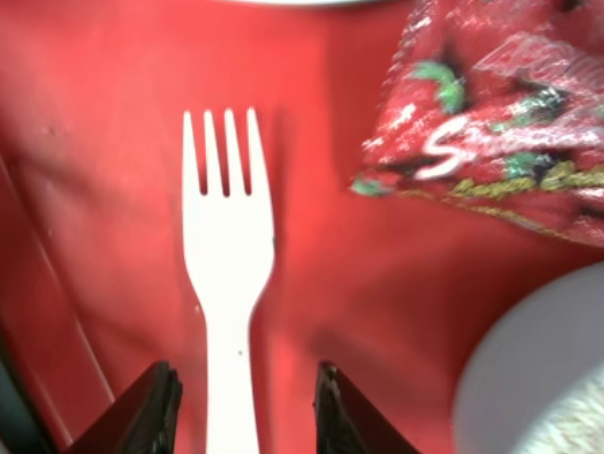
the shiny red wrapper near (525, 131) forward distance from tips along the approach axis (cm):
3.0
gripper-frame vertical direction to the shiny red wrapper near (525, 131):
up
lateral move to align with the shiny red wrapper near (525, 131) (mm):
right by 66
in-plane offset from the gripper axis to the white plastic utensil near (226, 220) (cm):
left by 0.5; up by 2.1
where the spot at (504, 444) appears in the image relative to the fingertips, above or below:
below
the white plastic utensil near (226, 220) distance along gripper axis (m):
0.039
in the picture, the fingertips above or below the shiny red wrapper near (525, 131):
below
